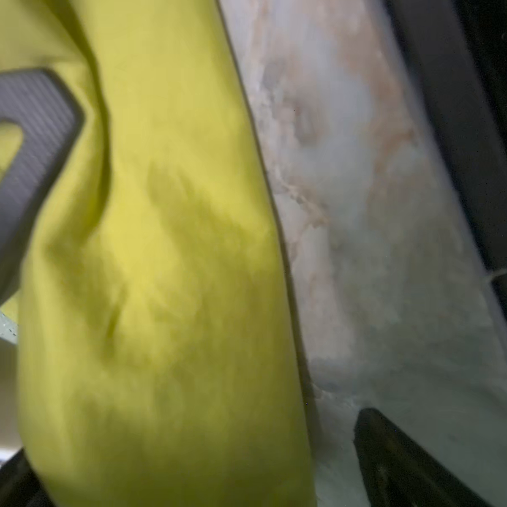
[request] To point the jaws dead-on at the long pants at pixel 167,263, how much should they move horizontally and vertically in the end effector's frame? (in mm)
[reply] left: 13 mm, then up: 53 mm
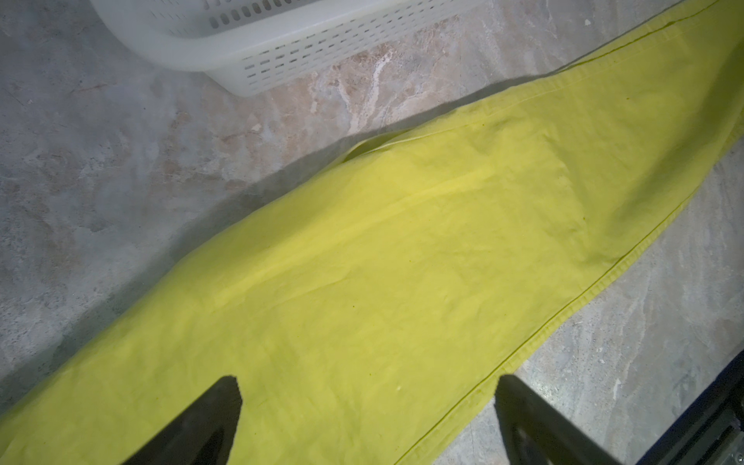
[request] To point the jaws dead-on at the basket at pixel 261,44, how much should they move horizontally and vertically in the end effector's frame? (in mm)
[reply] left: 55 mm, then up: 110 mm
